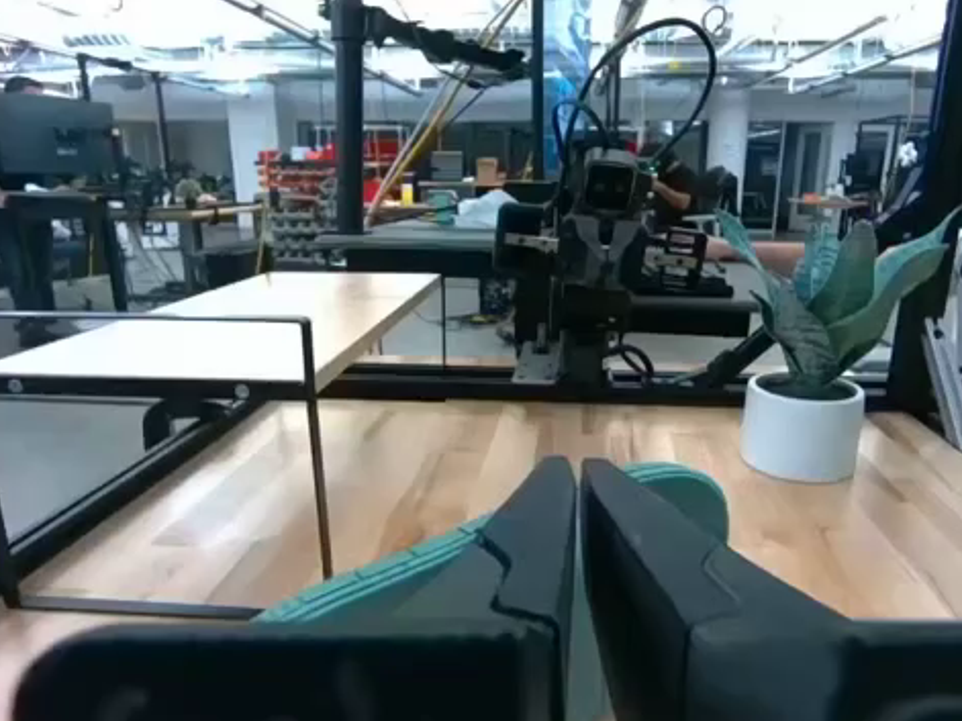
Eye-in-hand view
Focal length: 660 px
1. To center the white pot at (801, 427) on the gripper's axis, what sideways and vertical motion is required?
The sideways and vertical offset from the gripper's axis to the white pot at (801, 427) is 18.8 cm to the right and 14.0 cm down.
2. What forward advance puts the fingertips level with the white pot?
The approach depth from the fingertips to the white pot is about 32.5 cm.
